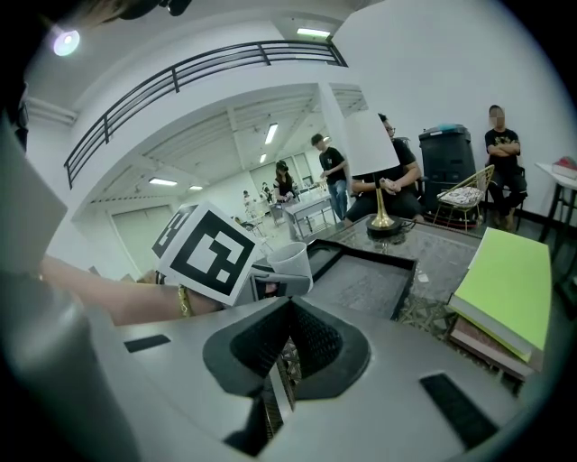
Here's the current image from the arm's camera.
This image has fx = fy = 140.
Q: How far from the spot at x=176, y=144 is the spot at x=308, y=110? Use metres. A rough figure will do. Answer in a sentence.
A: The distance separating the spot at x=308, y=110 and the spot at x=176, y=144 is roughly 3.06 m.
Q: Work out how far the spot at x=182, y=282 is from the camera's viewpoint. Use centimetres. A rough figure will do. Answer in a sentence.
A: The camera is separated from the spot at x=182, y=282 by 8 cm.
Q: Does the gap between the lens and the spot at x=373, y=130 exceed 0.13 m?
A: Yes
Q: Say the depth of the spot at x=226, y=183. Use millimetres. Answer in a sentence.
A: The distance between the lens and the spot at x=226, y=183 is 4438 mm.
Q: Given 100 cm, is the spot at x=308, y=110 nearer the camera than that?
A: No
